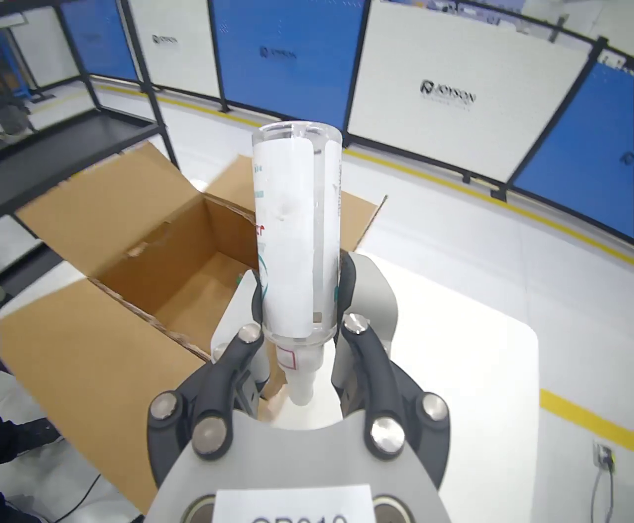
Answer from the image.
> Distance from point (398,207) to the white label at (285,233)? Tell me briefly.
Approximately 1855 millimeters.
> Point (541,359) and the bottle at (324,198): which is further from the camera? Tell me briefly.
Farther: point (541,359)
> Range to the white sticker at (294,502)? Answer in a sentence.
I'd estimate 48 millimeters.
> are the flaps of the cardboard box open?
yes, they're open
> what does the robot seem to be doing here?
packing or unpacking a bottle
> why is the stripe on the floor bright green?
the stripe on the floor is actually yellow, not green.
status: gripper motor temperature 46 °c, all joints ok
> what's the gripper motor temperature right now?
the gripper motor is at 46 °c.
